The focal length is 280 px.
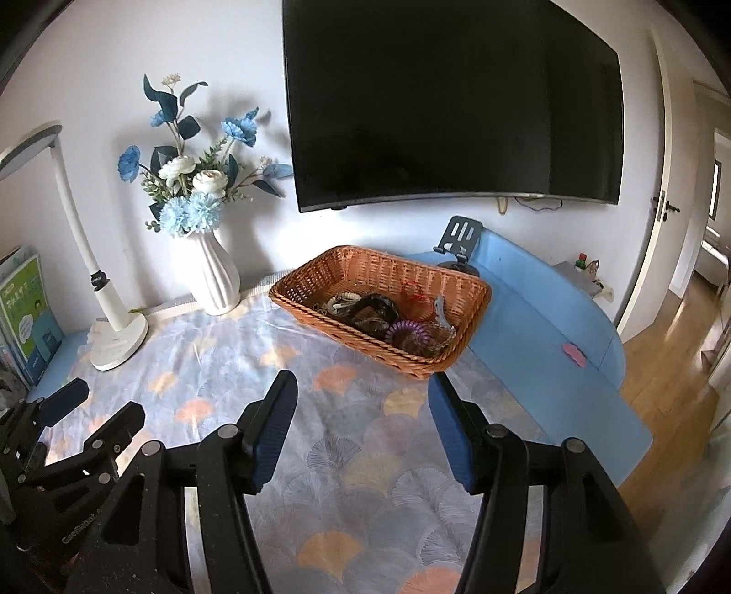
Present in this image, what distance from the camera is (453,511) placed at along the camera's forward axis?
19.6 cm

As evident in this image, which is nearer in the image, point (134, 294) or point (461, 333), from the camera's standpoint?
point (461, 333)

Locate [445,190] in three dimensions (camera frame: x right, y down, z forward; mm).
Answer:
(141, -200, 456)

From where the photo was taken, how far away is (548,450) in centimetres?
6.4

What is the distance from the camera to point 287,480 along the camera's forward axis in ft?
0.767

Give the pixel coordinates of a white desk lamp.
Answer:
(116,340)

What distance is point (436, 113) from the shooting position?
1.227ft

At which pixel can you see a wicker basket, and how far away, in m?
[310,285], 0.465 m

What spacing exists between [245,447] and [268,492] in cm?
21.9

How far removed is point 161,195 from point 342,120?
1.062ft

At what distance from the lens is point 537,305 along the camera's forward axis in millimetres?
433

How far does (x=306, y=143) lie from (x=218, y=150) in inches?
6.13

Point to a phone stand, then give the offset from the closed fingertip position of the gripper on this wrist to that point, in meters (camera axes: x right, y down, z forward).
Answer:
(458,241), offset (0.174, -0.152, 0.369)

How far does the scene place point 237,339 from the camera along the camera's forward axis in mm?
413

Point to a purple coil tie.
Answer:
(408, 329)

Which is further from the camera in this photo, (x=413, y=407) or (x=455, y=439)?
(x=413, y=407)

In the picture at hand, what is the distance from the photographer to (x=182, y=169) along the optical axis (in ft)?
1.040

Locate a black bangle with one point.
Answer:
(377, 307)

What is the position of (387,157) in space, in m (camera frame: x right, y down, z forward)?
(0.035, -0.230, 0.401)

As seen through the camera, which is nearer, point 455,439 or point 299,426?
point 455,439

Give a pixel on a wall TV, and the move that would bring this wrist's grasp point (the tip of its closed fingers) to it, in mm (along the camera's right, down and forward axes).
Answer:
(452, 100), offset (145, -376, 236)

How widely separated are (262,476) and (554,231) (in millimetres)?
942

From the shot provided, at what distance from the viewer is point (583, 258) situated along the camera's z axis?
0.792 metres
